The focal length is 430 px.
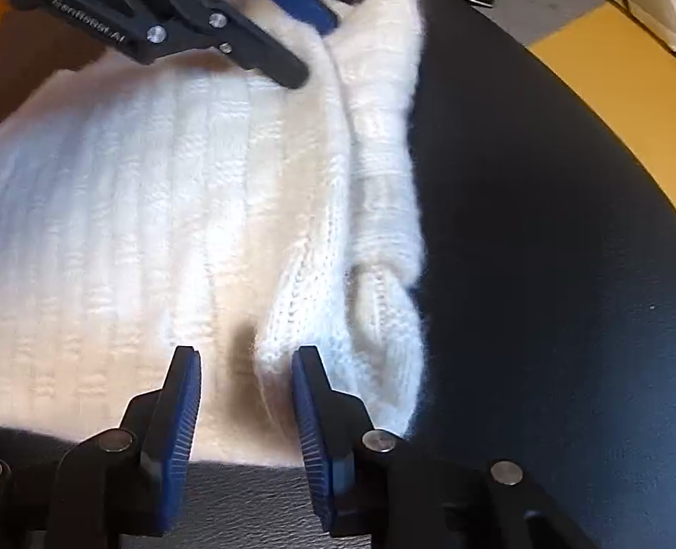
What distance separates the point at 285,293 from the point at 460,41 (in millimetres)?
167

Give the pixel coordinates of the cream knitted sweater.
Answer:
(128,230)

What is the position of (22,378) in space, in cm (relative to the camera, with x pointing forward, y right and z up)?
(15.0, -13.6, -5.0)

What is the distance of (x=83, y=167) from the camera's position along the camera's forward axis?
18.0 cm

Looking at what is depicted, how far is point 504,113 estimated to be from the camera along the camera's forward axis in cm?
17.5

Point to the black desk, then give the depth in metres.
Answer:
(571, 258), 0.145 metres

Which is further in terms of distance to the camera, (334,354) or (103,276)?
(103,276)

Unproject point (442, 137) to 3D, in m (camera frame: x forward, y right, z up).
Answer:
(0.178, 0.047, 0.058)

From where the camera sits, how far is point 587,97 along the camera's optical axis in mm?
375

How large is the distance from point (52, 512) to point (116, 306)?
112mm

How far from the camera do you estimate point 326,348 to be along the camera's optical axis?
0.125m

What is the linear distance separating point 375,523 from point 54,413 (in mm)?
141

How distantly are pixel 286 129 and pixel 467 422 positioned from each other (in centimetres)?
12.5

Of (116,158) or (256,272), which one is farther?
(116,158)

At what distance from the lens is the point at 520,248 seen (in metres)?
0.152

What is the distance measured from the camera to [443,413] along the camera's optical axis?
13.8 centimetres

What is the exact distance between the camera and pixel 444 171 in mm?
172

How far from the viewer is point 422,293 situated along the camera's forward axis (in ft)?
0.507

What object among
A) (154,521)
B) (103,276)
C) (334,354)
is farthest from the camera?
(103,276)
